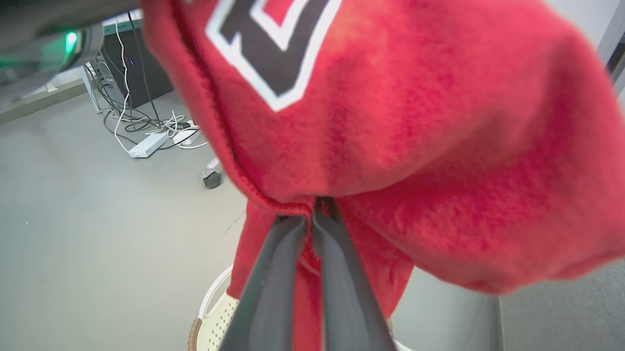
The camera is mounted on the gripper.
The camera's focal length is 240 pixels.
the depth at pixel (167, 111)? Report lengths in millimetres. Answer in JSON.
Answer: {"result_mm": 1531}
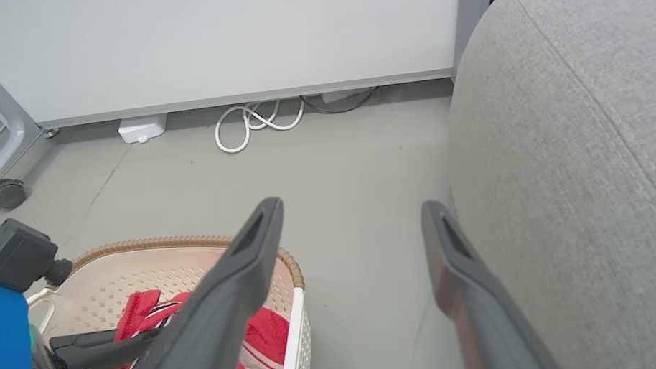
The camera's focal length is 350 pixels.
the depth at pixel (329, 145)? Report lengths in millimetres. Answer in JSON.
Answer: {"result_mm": 713}
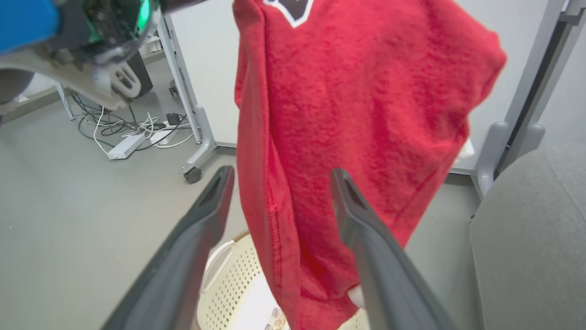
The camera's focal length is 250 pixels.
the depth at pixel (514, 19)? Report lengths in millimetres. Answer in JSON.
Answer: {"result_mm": 500}
